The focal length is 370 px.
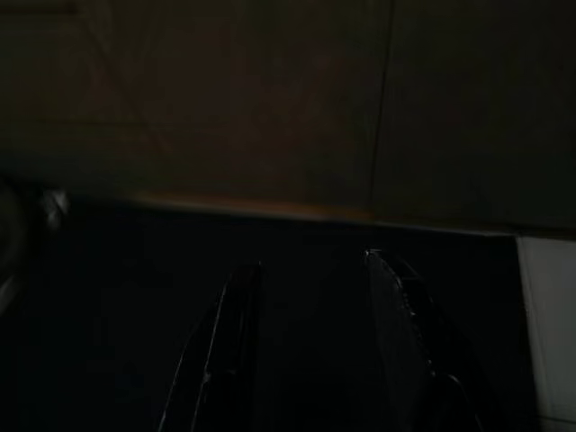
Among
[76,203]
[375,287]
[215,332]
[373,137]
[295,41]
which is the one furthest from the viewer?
[76,203]

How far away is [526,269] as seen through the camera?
2.650 ft

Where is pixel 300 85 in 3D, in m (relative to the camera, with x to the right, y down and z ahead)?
(0.024, -0.204, 0.601)

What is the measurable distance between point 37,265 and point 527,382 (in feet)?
3.682

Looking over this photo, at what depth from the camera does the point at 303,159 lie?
745mm

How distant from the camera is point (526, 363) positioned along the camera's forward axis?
2.309 feet

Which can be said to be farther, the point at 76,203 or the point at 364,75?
the point at 76,203

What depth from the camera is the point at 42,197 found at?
1.033 meters

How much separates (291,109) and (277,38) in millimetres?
131

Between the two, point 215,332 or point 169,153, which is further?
point 169,153

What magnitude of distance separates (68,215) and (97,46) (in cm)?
53.8

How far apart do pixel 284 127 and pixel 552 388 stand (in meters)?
0.702

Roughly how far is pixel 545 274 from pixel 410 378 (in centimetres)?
92.1

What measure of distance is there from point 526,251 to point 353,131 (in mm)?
524

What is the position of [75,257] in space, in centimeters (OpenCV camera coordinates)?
(-53.0, 12.3, 91.5)

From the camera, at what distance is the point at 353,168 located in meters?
0.739

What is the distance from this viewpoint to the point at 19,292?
0.881 meters

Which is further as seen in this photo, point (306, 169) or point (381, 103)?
point (306, 169)

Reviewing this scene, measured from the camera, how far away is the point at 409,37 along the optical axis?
50.0 centimetres

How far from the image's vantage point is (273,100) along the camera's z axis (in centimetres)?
63.7

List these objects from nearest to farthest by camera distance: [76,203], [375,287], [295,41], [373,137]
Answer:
[375,287] → [295,41] → [373,137] → [76,203]

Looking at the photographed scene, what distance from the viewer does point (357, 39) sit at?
51.7 centimetres

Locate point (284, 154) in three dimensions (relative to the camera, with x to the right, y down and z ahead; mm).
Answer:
(-2, -112, 744)
